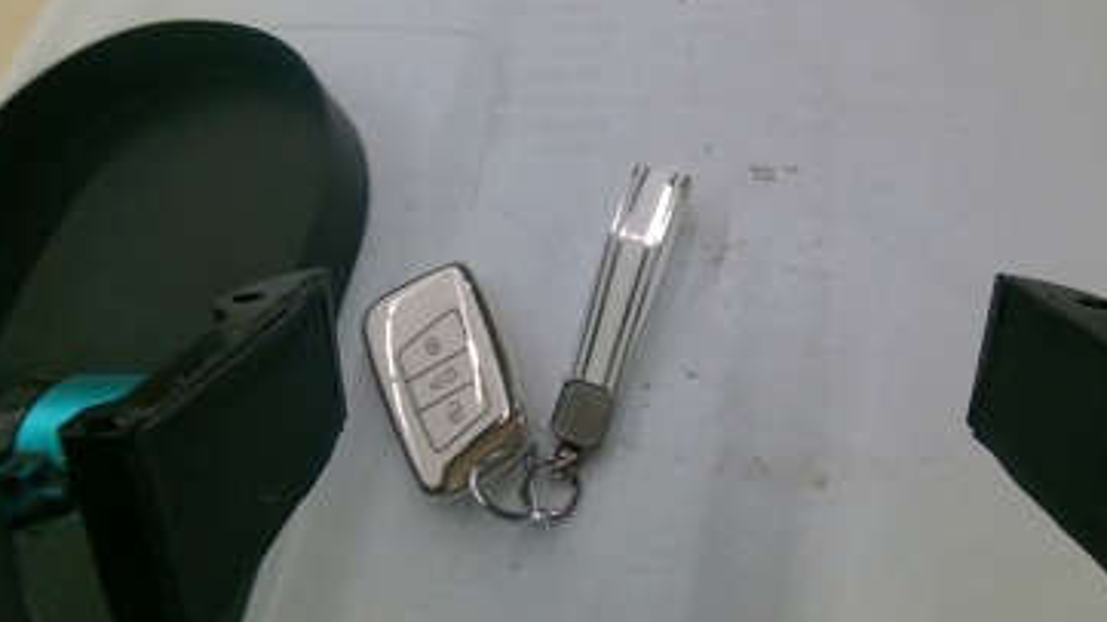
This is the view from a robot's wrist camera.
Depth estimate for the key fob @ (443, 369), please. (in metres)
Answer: 0.198 m.
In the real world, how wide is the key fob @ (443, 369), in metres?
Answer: 0.037 m.
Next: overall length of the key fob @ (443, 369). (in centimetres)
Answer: 6.3 cm.
